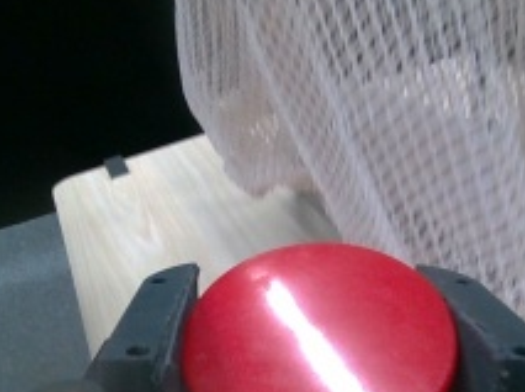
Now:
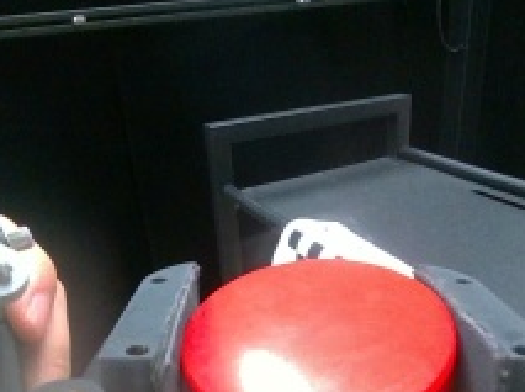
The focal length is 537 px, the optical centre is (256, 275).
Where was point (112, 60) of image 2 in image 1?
out of view
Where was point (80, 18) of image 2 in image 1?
out of view
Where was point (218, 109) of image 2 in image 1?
out of view
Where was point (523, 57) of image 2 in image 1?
out of view
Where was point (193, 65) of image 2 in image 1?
out of view
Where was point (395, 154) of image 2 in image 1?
out of view
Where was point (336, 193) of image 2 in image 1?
out of view
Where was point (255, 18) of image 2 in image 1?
out of view
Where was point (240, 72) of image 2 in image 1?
out of view
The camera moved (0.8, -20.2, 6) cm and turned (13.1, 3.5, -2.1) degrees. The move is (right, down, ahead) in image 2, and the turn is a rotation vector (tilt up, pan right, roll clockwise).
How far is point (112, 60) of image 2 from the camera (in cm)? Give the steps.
Match in image 1: out of view, so can't triangulate
Depth by eye ~ 110.9 cm
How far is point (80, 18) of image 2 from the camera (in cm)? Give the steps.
Match in image 1: out of view, so can't triangulate
Depth by eye ~ 106.1 cm
